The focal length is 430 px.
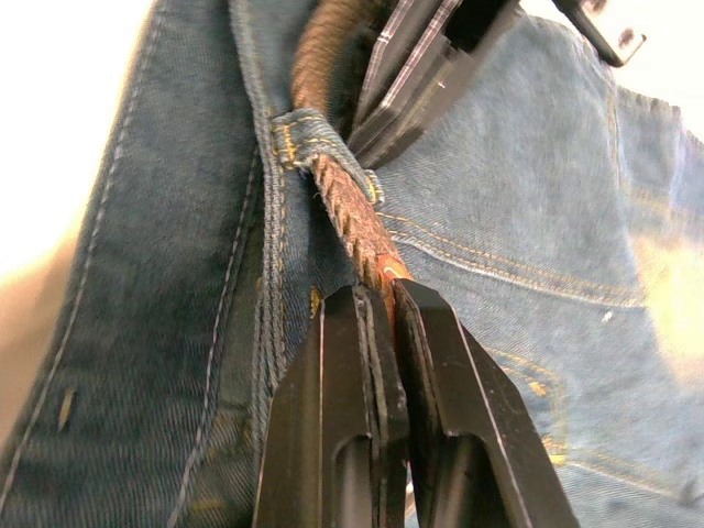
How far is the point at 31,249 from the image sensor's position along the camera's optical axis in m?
0.11

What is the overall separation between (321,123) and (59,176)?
0.237 feet

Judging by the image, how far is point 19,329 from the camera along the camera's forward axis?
105mm

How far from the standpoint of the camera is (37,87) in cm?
11.6

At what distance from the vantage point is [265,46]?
125mm

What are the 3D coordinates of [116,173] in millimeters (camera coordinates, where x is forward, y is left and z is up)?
(115, 63, 23)

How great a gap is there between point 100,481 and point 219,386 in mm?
33

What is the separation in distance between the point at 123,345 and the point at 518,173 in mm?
158

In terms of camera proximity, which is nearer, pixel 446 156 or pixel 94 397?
pixel 94 397

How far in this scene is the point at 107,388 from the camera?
10.4cm

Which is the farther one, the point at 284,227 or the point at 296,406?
the point at 284,227

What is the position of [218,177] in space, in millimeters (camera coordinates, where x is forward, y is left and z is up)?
(125, 38, 23)

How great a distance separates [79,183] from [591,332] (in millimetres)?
205

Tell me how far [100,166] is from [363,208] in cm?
7.5

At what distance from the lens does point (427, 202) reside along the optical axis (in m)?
0.15

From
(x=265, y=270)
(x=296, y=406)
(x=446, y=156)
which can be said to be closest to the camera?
(x=296, y=406)

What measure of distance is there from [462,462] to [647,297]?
0.22m

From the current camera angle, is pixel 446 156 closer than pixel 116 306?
No

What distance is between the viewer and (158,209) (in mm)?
117

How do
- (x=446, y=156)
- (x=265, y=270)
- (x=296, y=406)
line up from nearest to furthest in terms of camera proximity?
(x=296, y=406) → (x=265, y=270) → (x=446, y=156)

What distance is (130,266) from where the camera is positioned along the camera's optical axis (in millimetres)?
111

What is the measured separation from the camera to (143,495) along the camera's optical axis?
0.337 feet

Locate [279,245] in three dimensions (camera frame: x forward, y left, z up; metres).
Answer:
(0.104, 0.017, 0.003)
